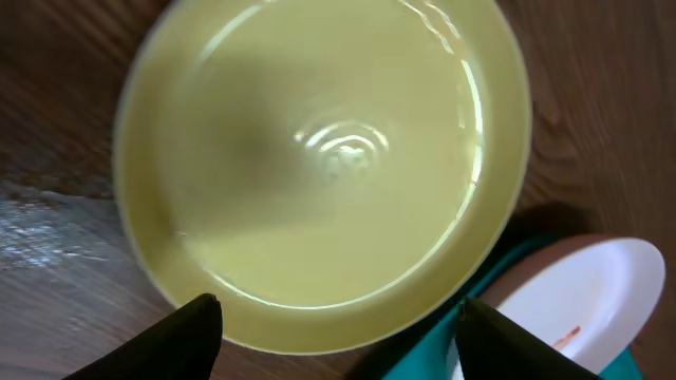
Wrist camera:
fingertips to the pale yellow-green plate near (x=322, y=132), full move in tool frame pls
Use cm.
left by 0.7 cm, then up by 2.6 cm, then forward by 8.6 cm
